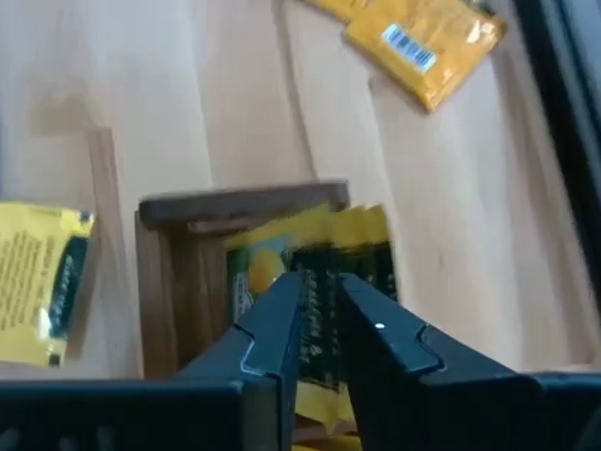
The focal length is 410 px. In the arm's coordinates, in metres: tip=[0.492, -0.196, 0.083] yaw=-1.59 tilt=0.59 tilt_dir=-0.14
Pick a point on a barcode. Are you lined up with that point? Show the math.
Barcode: at (409, 49)
Going straight down, the gripper lands at: (292, 304)
Offset right in the picture ≈ 0.062 m
Offset up in the picture ≈ 0.133 m
Picture right, in the arm's axes = (cos(yaw), sin(yaw)) = (cos(-1.59), sin(-1.59)) = (-0.019, -1.000)
Picture up, in the arm's axes = (-sin(yaw), cos(yaw)) = (1.000, -0.019)
Move = offset right · picture right + offset up · picture up = 0.062 · (-0.019, -1.000) + 0.133 · (1.000, -0.019) = (0.132, -0.065) m
Goal = tip + move = (0.492, -0.196) + (0.132, -0.065) = (0.624, -0.261) m
Length of the move = √(0.132² + (-0.065)²) = 0.147 m
Lined up (within 0.02 m)? 0.147 ≥ 0.02, so no
